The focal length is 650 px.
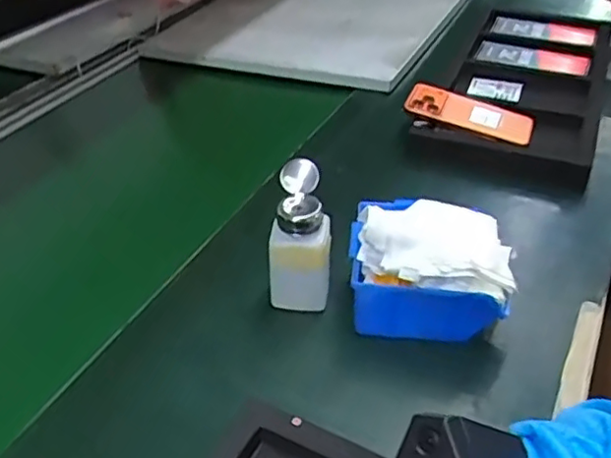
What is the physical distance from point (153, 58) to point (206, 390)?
0.680 m

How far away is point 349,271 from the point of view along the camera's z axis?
0.574 meters

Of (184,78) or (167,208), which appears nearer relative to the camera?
(184,78)

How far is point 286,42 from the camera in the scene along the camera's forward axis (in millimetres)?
1061

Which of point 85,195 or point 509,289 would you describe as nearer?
point 509,289

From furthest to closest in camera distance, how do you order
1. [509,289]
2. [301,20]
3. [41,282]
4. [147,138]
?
[41,282], [147,138], [301,20], [509,289]

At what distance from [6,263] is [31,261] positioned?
0.089 meters

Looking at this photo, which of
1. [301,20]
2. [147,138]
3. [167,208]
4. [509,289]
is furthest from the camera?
[167,208]

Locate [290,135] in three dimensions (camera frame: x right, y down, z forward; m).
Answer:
(-0.024, -0.154, 1.060)

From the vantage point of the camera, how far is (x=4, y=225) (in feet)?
7.686

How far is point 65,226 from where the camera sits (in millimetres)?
2358

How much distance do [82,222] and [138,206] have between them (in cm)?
24.9

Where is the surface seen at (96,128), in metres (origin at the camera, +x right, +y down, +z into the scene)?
(-0.675, -0.326, 2.088)

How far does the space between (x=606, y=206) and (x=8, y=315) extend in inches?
94.05

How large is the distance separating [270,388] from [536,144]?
1.551ft

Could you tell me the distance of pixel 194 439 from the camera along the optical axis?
49.8 centimetres

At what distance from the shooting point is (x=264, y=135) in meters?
1.114

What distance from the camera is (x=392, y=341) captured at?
1.857ft

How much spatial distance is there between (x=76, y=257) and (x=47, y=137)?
1.651 feet

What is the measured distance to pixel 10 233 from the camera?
7.719 feet

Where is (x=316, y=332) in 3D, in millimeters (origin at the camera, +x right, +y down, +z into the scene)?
(10, 92, 574)

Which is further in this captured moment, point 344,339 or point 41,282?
point 41,282

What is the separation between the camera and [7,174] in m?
2.238
